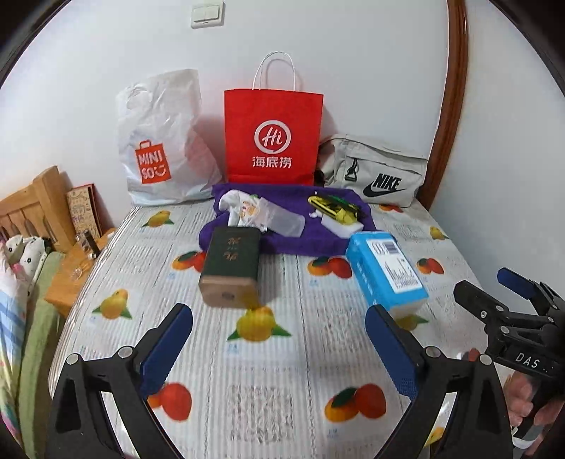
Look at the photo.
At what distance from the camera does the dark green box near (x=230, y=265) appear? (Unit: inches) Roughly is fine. ~11 in
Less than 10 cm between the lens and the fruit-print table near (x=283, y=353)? No
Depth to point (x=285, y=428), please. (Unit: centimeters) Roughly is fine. ~18 cm
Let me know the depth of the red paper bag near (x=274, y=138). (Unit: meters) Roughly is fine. ~0.47 m
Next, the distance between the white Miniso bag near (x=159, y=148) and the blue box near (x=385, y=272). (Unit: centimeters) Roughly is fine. ~49 cm
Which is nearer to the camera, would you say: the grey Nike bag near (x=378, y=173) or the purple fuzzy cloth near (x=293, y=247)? The purple fuzzy cloth
